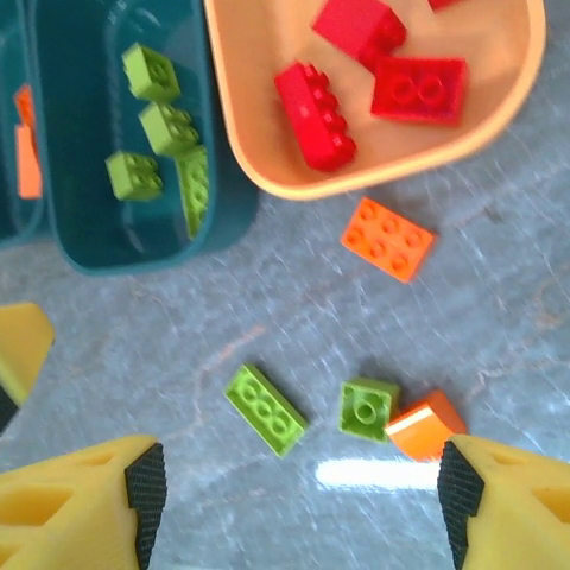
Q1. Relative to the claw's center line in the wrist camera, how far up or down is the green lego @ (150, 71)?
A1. Just 6.2 cm up.

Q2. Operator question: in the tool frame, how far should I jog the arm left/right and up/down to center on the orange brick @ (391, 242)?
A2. You'd move 5.3 cm right and 2.6 cm down.

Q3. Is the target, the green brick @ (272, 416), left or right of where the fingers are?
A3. Left, judging by the image.

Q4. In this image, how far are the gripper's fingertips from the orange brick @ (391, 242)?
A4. That's about 19.5 cm.

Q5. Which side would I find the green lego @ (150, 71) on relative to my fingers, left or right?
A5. Left, judging by the image.

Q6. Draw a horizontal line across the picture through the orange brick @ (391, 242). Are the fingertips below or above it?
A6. In the picture, the fingertips are below the orange brick @ (391, 242).

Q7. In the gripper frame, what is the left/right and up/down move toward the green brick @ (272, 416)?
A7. Move 2.0 cm left and 16.2 cm down.

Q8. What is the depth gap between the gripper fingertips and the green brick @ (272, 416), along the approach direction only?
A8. Estimated 19.0 cm.

